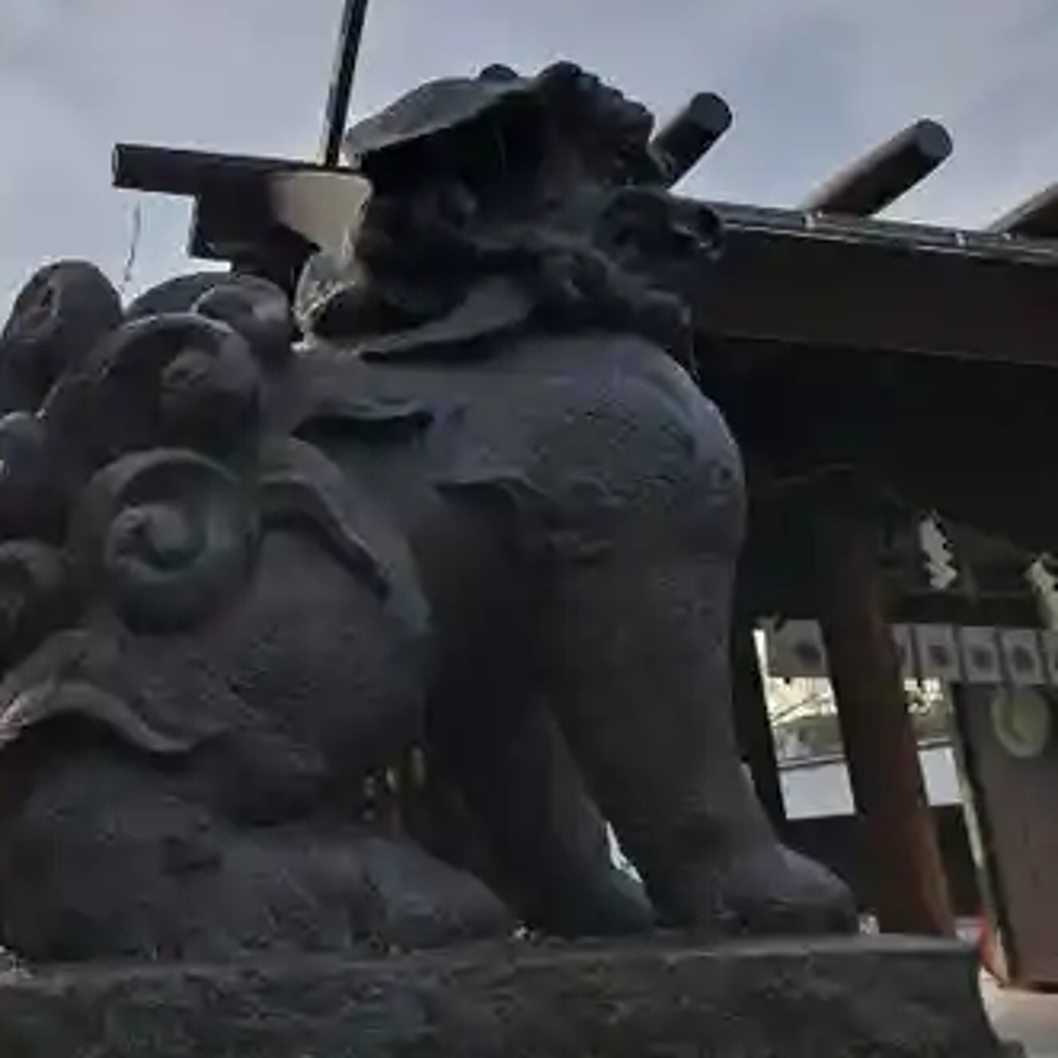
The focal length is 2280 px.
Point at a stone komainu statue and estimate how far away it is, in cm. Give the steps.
Pixel: (372, 570)
Edges: (52, 954), (679, 199)
Span in pixels = sqrt((679 - 52)^2 + (954 - 199)^2) = 981 px
True span: about 115.0 cm
Distance = focal length * true span / span in pixels = 2280 * 115.0 / 981 = 267.3 cm
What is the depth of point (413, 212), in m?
2.843
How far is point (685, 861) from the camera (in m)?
2.615
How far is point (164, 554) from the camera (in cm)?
260.3
